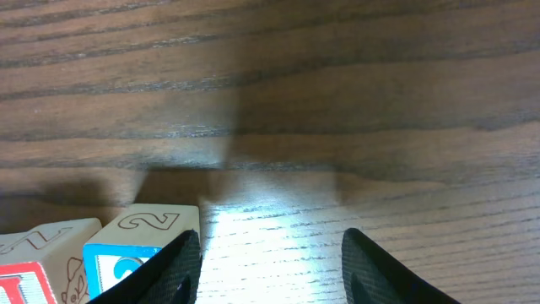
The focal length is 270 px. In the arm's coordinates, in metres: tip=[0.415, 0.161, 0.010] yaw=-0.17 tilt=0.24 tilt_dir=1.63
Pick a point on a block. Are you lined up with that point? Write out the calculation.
Block: pixel (132, 239)
Spot straight below the gripper: (269, 224)
Offset right in the picture ≈ -0.045 m
Offset up in the picture ≈ 0.006 m (measured parallel to the ground, though from here the point appears below the landing spot)
Picture right, in the arm's axes = (cos(yaw), sin(yaw)) = (cos(-0.17), sin(-0.17)) = (0.986, -0.169)
Picture up, in the arm's axes = (-sin(yaw), cos(yaw)) = (0.169, 0.986)
Move = offset right × picture right + offset up × picture up = -0.045 × (0.986, -0.169) + 0.006 × (0.169, 0.986) = (-0.043, 0.014) m
Goal = tip + move = (0.415, 0.161) + (-0.043, 0.014) = (0.372, 0.175) m
Length of the move = √((-0.043)² + 0.014²) = 0.045 m
Lined up (within 0.02 m)? 0.045 ≥ 0.02, so no
